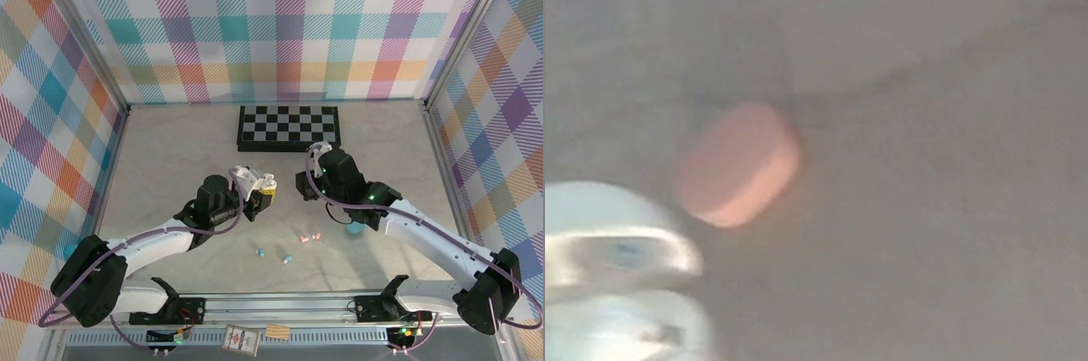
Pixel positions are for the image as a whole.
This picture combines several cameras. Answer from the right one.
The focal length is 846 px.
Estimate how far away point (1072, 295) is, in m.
0.32
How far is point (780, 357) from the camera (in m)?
0.35
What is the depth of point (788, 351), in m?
0.35
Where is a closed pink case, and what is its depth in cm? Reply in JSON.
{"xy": [736, 162], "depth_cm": 37.0}
